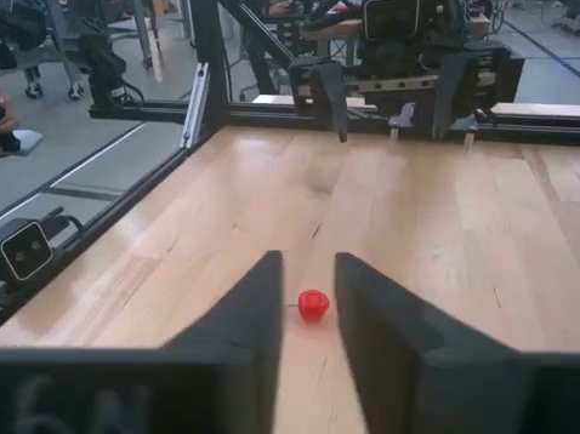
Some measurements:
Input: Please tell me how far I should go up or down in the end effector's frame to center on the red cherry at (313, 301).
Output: Down: 11.7 cm.
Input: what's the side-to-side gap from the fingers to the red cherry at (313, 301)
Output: Right: 2.5 cm.
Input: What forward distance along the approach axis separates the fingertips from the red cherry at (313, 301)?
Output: About 16.9 cm.
